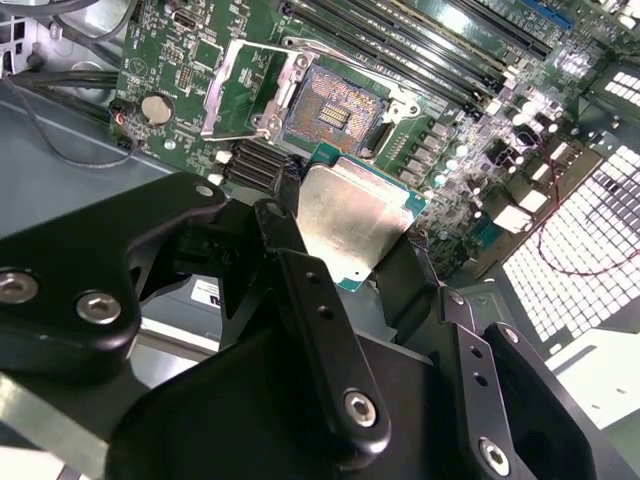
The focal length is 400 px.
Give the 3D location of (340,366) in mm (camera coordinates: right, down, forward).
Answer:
(4, 22, 68)

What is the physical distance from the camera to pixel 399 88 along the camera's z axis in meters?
0.264

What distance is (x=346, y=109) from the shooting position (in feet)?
0.894

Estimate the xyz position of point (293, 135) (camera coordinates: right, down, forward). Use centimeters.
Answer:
(-1.8, -7.4, 28.4)

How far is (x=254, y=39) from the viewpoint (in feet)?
0.823

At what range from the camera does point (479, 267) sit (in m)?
0.322

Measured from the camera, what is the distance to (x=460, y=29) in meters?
0.242

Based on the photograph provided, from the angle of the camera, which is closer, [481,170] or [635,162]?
[635,162]

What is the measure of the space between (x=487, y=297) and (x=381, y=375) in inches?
9.18

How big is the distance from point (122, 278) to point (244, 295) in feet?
0.119

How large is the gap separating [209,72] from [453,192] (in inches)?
7.87

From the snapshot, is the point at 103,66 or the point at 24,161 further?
the point at 103,66

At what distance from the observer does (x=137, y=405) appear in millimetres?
59

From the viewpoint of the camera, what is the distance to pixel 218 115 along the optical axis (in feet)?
0.921

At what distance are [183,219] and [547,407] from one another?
0.318ft

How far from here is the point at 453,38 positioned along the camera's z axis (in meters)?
0.245

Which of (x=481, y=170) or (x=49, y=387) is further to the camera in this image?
(x=481, y=170)
